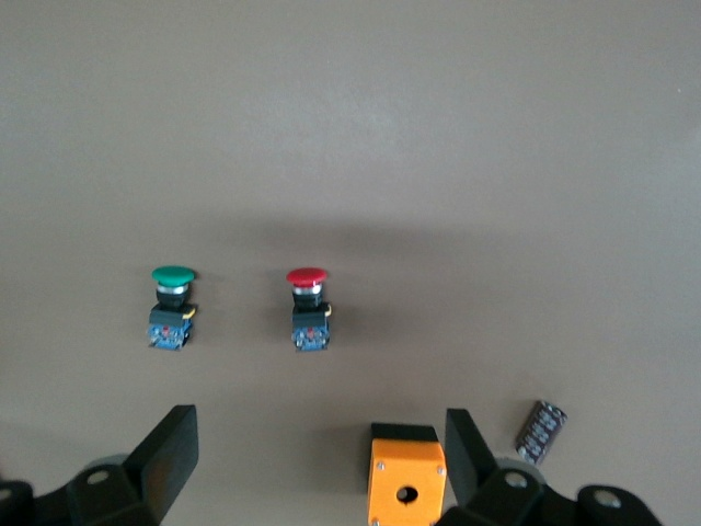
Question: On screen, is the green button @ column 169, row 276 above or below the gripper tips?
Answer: Above

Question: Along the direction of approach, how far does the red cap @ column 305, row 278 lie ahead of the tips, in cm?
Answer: About 24.1 cm

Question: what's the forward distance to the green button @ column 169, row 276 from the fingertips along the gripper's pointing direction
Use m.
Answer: About 0.242 m

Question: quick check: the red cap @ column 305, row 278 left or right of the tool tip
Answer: Left

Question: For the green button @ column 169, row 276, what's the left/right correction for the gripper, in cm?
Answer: Left by 16.1 cm

